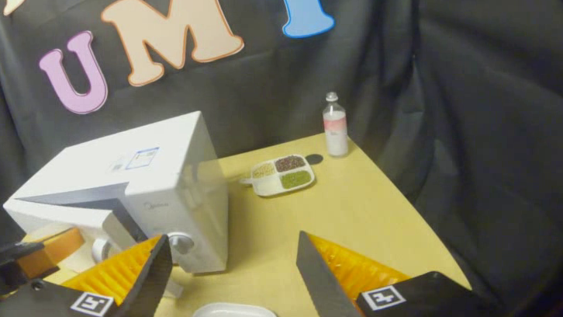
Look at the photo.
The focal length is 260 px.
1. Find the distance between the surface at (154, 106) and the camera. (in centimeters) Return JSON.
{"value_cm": 67.6}
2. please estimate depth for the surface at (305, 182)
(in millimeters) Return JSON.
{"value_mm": 602}
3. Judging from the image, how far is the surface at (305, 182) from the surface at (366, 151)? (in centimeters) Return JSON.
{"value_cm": 40.9}
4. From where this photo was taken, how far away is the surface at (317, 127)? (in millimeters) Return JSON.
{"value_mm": 811}
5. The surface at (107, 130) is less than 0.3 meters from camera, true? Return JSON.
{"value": false}
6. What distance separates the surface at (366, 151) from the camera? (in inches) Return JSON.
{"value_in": 35.5}
